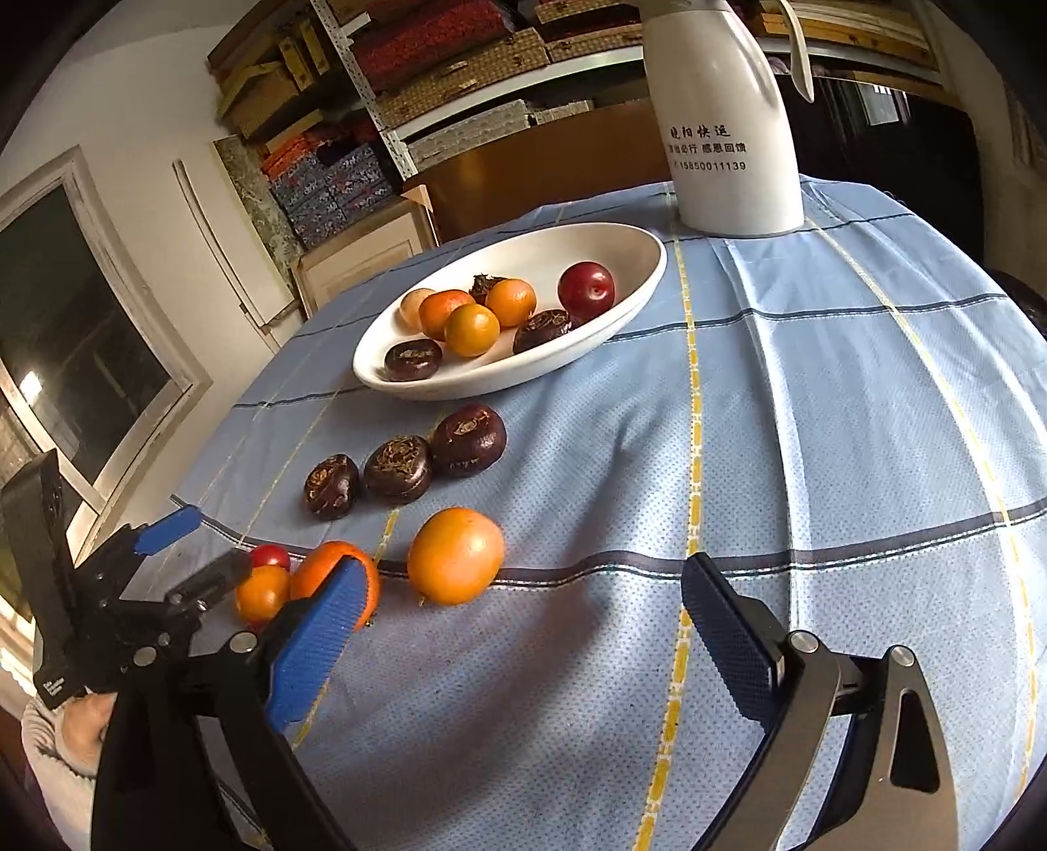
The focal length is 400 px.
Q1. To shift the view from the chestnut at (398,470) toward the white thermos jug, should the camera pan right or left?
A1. right

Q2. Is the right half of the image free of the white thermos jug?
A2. no

